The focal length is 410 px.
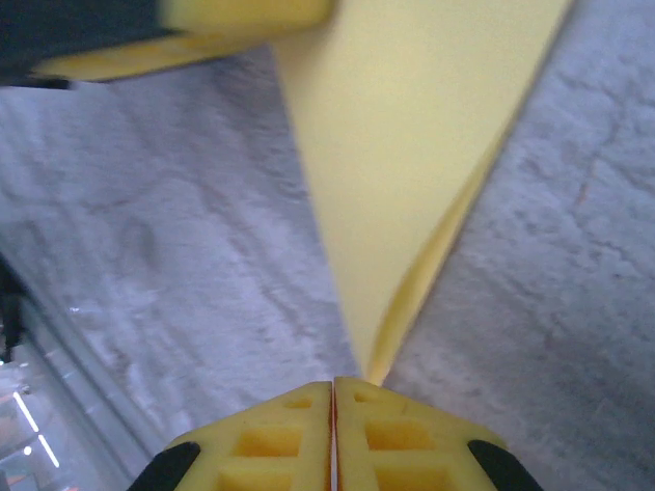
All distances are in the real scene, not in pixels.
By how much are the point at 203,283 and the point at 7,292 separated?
0.723 ft

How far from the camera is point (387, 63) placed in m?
0.086

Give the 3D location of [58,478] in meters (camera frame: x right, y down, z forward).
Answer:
(-0.186, 0.161, 0.279)

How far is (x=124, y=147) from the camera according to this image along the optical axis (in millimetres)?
159

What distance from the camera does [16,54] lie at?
65mm

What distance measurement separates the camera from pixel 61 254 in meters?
0.217

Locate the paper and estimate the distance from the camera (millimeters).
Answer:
(410,152), 86 millimeters

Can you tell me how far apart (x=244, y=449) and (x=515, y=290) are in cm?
5.7

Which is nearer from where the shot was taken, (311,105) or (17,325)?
(311,105)

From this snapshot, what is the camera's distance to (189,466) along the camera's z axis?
2.28 inches

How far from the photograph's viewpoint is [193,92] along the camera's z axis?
0.420ft

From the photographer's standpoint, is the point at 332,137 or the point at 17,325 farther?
the point at 17,325

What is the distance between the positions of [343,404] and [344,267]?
3.5cm

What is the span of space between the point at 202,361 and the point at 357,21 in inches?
4.76

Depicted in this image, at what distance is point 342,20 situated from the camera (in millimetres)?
90

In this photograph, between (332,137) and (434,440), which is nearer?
(434,440)

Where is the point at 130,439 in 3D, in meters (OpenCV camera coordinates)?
(-0.097, 0.095, 0.198)

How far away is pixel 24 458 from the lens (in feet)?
1.052
